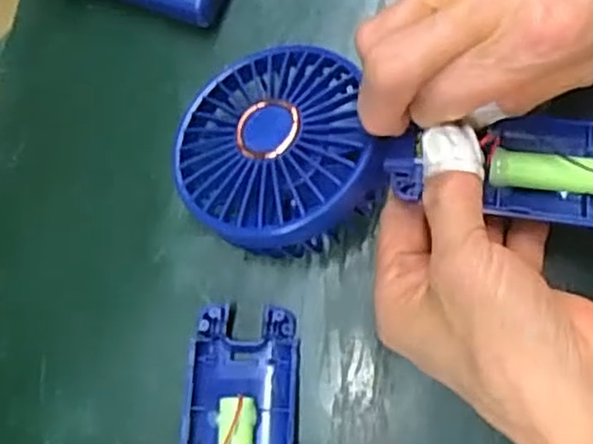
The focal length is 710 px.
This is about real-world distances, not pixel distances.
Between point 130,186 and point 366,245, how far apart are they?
116 mm

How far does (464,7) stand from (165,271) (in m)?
0.183

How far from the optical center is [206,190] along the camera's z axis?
0.934 ft

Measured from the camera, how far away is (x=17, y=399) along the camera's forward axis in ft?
1.070

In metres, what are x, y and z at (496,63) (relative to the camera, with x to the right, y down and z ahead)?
(0.065, -0.051, 0.221)

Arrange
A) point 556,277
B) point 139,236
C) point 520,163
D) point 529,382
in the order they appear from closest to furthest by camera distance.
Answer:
1. point 529,382
2. point 520,163
3. point 556,277
4. point 139,236

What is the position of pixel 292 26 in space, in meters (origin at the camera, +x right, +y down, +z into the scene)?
(-0.002, -0.096, 0.344)

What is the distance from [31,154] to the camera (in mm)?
352

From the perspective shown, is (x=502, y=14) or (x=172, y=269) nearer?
(x=502, y=14)

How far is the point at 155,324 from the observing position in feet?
1.081

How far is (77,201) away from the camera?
0.346 metres

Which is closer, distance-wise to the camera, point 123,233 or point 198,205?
point 198,205

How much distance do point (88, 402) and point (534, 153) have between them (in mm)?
216

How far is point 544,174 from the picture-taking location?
0.264 m

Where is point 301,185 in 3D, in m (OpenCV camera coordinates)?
(0.002, -0.014, 0.267)

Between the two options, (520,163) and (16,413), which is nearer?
(520,163)

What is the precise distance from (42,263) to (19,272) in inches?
0.42

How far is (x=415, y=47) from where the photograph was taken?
0.223 m

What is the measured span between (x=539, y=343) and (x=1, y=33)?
0.294 metres

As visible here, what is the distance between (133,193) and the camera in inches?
13.47

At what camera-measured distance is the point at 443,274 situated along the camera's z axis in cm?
22.5

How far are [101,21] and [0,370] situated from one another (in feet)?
0.552

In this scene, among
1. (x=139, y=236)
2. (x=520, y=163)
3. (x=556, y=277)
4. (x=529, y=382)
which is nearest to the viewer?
(x=529, y=382)
